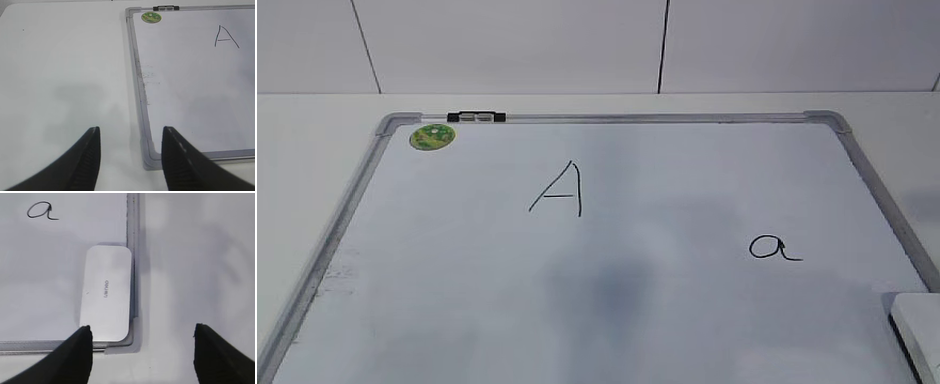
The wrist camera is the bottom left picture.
The real width of the eraser at [107, 293] is roughly 2.5 inches.
In this image, the depth of the eraser at [107, 293] is roughly 11.5 inches.
The real-world length of the eraser at [107, 293] comes to approximately 5.4 inches.
